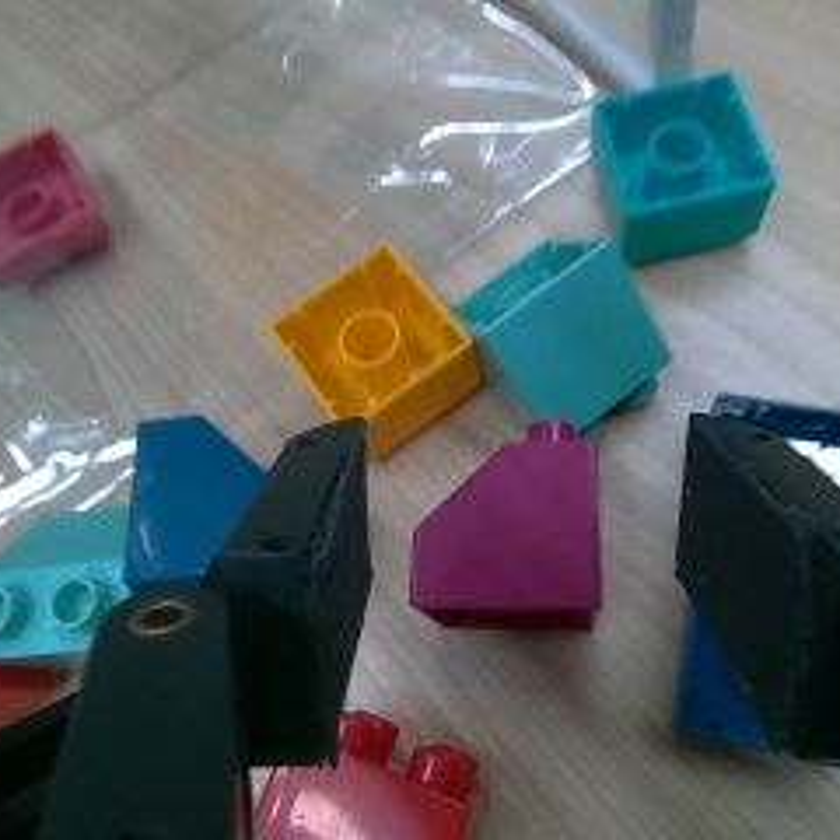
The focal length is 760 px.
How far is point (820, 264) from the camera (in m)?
0.17
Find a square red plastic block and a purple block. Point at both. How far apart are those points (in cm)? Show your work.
Square red plastic block: at (376, 796), depth ≈ 11.5 cm
Purple block: at (505, 561), depth ≈ 12.4 cm
Difference across the image ≈ 4.0 cm
Depth difference = 12.4 − 11.5 = 0.9 cm
Total distance = √(difference across the image² + depth difference²) = √(4.0² + 0.9²) = 4.1 cm
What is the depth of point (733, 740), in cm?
12.7
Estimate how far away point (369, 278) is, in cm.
16.1
